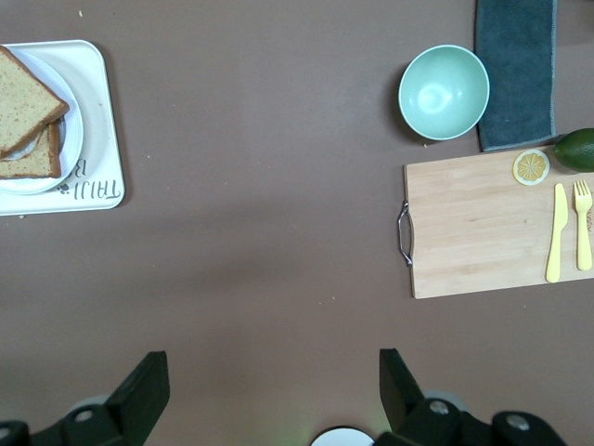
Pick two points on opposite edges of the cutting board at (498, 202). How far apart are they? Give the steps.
Actual span: about 23.5 cm
Edges: (493, 154), (509, 288)
Apparent span = sqrt((509 - 493)^2 + (288 - 154)^2) = 135 px
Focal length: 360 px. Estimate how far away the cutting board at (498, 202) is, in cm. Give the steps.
Depth = focal length * actual span / apparent span = 360 * 23.5 / 135 = 62.7 cm
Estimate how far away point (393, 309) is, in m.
0.642
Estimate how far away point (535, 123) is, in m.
0.577
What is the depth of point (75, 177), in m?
0.602
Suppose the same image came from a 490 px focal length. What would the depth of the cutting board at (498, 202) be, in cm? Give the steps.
Depth = focal length * actual span / apparent span = 490 * 23.5 / 135 = 85.3 cm
